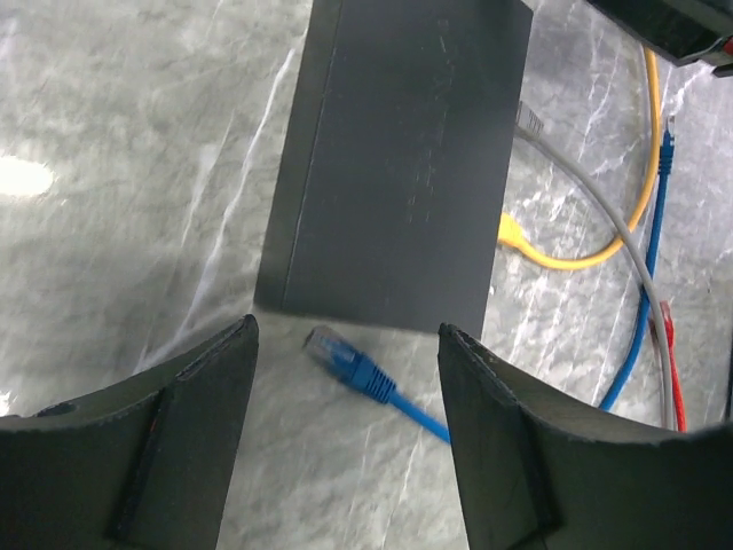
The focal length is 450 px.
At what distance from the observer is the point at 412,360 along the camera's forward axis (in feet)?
0.694

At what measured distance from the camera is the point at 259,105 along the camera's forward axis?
0.529 feet

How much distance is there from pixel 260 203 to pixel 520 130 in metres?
0.161

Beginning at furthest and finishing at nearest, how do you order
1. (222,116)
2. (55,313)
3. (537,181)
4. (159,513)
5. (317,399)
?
(537,181), (317,399), (222,116), (55,313), (159,513)

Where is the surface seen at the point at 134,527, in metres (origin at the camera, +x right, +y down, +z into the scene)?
(-0.038, 0.041, 0.074)

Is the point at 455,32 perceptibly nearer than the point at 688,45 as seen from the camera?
Yes

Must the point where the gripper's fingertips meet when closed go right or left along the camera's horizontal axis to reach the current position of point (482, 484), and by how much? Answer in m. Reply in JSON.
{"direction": "right", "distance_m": 0.031}

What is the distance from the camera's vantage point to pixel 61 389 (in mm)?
131

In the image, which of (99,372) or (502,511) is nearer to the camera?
(502,511)

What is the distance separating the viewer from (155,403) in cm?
8.0

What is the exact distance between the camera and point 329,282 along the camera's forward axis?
5.69 inches

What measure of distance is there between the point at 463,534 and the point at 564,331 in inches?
5.36

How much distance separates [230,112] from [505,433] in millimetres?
135

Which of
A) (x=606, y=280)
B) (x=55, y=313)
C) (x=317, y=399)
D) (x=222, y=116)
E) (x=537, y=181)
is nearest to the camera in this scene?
(x=55, y=313)

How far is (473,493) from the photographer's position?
4.07 inches

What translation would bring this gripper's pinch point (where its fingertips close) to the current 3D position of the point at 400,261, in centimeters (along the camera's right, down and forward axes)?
(1.8, -2.3, 0.9)

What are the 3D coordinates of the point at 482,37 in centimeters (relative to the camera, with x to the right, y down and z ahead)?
(4.4, -9.0, 16.6)

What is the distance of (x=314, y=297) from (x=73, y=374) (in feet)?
0.247

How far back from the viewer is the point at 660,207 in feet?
1.162

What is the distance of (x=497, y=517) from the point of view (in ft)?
0.280

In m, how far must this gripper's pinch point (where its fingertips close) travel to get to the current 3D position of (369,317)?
0.016

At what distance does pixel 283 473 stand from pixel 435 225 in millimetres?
113

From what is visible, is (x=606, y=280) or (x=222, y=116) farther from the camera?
(x=606, y=280)

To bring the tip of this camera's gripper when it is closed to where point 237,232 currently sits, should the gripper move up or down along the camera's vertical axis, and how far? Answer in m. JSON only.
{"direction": "up", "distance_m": 0.034}

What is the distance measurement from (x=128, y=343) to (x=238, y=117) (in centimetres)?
8.4

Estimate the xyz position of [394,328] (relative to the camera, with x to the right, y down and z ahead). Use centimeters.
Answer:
(1.1, 1.9, 17.2)

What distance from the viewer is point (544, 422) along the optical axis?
70 millimetres
